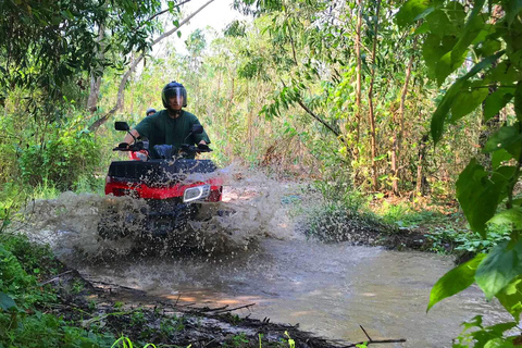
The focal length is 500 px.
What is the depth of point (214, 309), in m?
3.570
